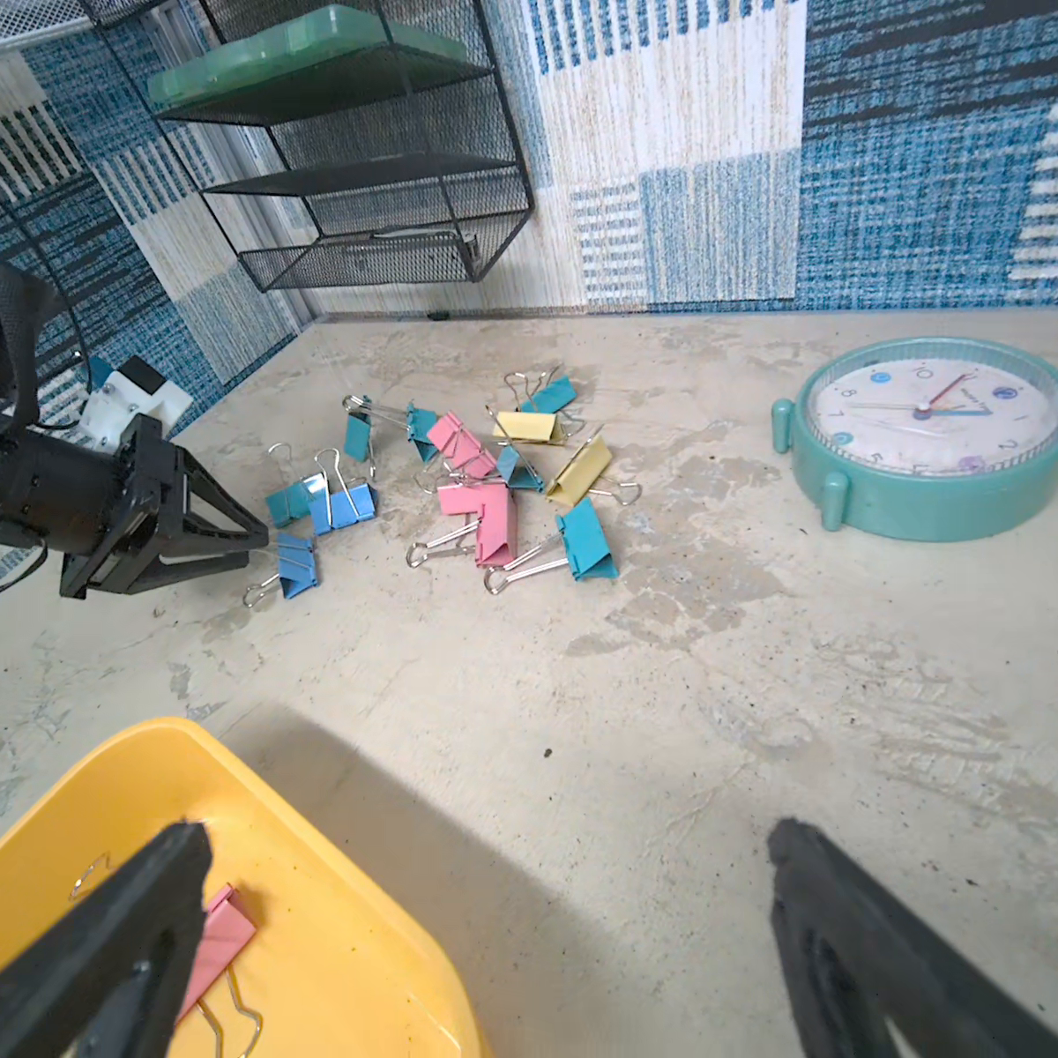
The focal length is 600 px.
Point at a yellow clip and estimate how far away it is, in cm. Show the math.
Pixel: (588, 465)
Opposite edges: (557, 502), (605, 442)
Size in the image = sqrt((605 - 557)^2 + (502 - 442)^2) = 77 px
Actual size ≈ 5.3 cm
Depth = focal length * actual size / size in the image = 600 * 5.3 / 77 = 41.3 cm
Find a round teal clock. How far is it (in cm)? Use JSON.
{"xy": [929, 435], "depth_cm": 31.2}
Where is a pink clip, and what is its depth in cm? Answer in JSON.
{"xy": [229, 931], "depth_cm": 26.1}
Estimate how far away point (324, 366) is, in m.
0.718
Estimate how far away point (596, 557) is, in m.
0.346
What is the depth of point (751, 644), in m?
0.297
